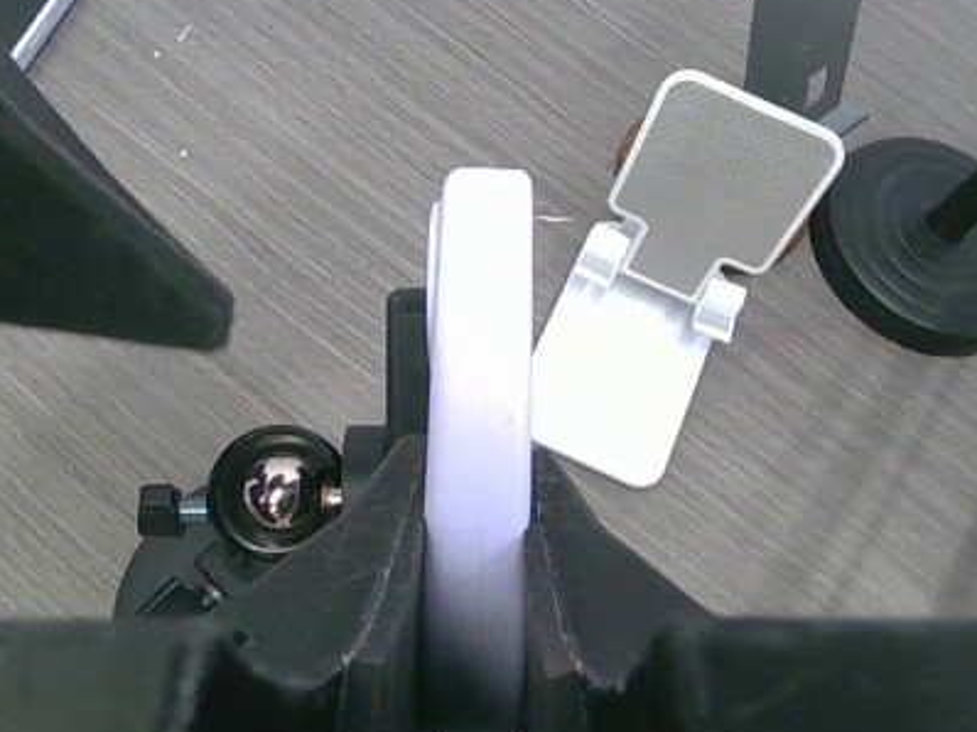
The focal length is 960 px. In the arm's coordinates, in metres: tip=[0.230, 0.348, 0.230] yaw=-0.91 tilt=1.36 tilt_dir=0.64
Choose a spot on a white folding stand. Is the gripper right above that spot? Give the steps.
White folding stand: at (725, 173)
Going straight down, the gripper lands at: (474, 471)
Offset right in the image ≈ 0.098 m
Offset up in the image ≈ 0.157 m
Image right, in the arm's axes = (cos(yaw), sin(yaw)) = (cos(-0.91), sin(-0.91)) = (0.614, -0.790)
Image up, in the arm's axes = (-sin(yaw), cos(yaw)) = (0.790, 0.614)
Move = offset right × image right + offset up × image up = 0.098 × (0.614, -0.790) + 0.157 × (0.790, 0.614) = (0.184, 0.019) m
Goal = tip + move = (0.230, 0.348) + (0.184, 0.019) = (0.414, 0.367) m
Distance to move = √(0.184² + 0.019²) = 0.185 m
Lined up (within 0.02 m)? 0.185 ≥ 0.02, so no
